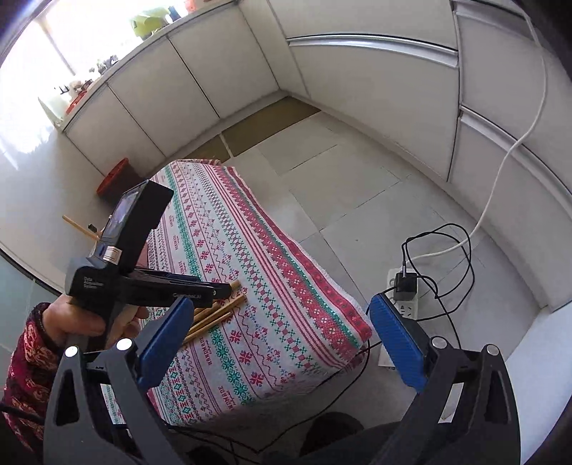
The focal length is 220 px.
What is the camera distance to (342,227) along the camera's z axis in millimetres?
571

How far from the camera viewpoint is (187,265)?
1.079 feet

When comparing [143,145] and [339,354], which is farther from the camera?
[143,145]

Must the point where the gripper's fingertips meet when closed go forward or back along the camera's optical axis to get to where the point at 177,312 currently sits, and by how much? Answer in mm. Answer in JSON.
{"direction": "back", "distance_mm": 39}

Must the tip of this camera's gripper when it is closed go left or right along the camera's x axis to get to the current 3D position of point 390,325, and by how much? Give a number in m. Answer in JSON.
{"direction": "right", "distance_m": 0.047}

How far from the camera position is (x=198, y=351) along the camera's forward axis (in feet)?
0.787

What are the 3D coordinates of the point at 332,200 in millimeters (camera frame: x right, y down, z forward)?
(147, -104, 631)

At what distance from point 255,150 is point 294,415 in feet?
3.260

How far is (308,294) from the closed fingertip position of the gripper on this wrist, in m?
0.120

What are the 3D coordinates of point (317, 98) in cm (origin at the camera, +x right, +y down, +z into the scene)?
(15.1, -59.7, 81.3)

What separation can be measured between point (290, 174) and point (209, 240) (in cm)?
50.0

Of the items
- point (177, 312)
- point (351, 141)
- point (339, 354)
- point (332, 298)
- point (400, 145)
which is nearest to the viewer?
point (177, 312)

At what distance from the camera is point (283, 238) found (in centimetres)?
31.8

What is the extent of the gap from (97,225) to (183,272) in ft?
3.085

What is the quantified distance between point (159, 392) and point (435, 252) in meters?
0.609

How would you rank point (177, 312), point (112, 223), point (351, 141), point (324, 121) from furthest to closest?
point (324, 121), point (351, 141), point (112, 223), point (177, 312)

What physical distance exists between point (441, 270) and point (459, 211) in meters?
0.193

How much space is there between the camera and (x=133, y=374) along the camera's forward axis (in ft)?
0.159

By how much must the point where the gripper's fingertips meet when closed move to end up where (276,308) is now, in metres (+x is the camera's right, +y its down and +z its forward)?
(-0.008, 0.044, 0.107)

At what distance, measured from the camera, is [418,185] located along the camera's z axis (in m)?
0.546

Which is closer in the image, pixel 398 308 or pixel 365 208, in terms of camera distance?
pixel 398 308

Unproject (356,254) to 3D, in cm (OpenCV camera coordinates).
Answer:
(18.1, 4.6, 51.5)

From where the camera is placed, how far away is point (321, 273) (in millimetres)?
263

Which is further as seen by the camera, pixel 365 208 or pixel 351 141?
pixel 351 141

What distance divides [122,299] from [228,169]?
0.398 m

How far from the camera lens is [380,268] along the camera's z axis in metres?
0.472

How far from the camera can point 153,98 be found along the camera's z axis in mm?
868
